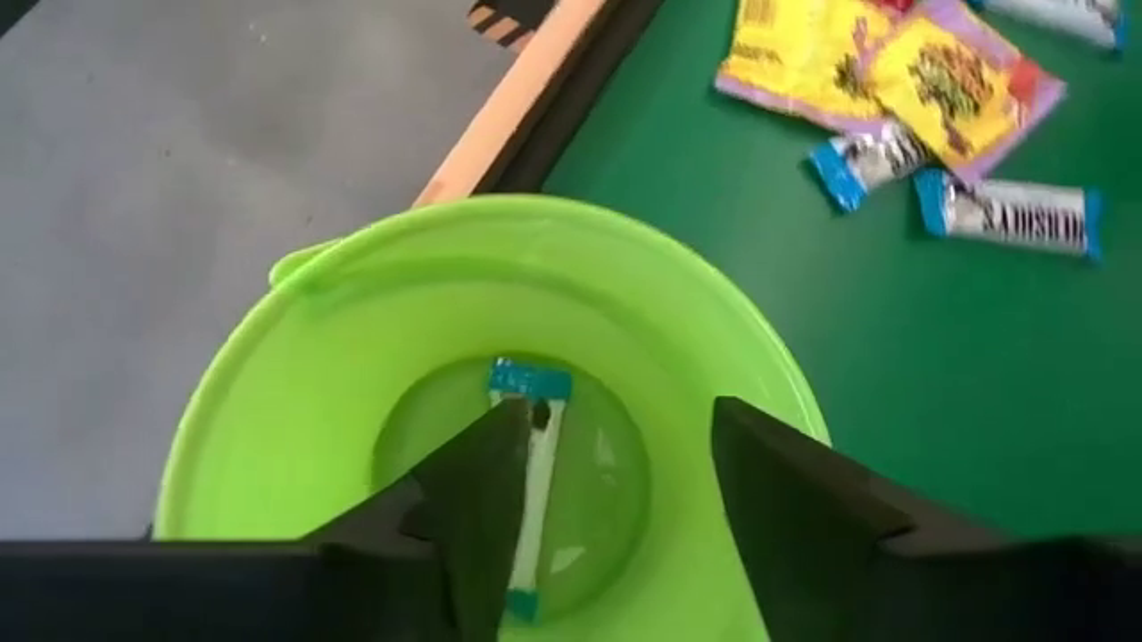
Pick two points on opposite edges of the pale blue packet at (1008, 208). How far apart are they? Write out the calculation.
Real size: about 3.0 cm
Endpoints: (1005, 242), (1012, 182)
Size in pixels = sqrt((1012 - 1005)^2 + (242 - 182)^2) = 60 px
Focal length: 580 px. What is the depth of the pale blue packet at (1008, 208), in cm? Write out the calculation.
Distance = focal length * real size / size in pixels = 580 * 3.0 / 60 = 29.0 cm
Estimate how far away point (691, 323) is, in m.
0.16
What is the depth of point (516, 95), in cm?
25.9
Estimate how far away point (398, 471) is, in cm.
22.8
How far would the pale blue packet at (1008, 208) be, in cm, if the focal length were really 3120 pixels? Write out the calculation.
Distance = focal length * real size / size in pixels = 3120 * 3.0 / 60 = 156.0 cm
